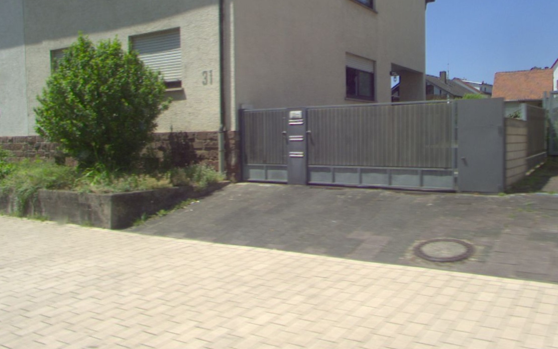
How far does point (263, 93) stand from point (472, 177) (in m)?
5.11

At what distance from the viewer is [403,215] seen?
7.01 m

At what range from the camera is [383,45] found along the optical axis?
16.2 meters

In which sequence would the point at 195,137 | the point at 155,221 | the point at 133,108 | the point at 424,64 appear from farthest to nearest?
the point at 424,64 → the point at 195,137 → the point at 133,108 → the point at 155,221

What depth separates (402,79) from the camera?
2024 centimetres

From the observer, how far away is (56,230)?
8166 mm

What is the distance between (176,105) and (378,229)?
20.4 ft

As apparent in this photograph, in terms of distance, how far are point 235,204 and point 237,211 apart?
477 mm

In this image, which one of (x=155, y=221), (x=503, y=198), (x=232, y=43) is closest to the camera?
(x=503, y=198)

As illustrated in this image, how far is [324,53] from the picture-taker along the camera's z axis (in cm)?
1305

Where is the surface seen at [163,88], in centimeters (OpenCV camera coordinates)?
(-227, -163, 969)

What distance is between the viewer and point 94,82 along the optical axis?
9064 mm

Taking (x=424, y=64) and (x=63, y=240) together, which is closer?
(x=63, y=240)

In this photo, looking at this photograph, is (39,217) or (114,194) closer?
(114,194)

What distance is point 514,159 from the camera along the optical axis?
7739 millimetres

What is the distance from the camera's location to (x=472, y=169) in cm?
753

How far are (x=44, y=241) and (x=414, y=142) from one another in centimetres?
588

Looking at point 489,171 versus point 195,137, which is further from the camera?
point 195,137

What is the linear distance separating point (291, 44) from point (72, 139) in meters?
5.29

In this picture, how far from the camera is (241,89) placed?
10300 millimetres

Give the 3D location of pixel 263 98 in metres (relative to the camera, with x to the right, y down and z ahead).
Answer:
(-0.34, -1.64, 10.92)

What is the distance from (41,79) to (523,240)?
13282 mm

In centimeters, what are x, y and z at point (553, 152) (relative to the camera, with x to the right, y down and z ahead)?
(645, -49, 1112)
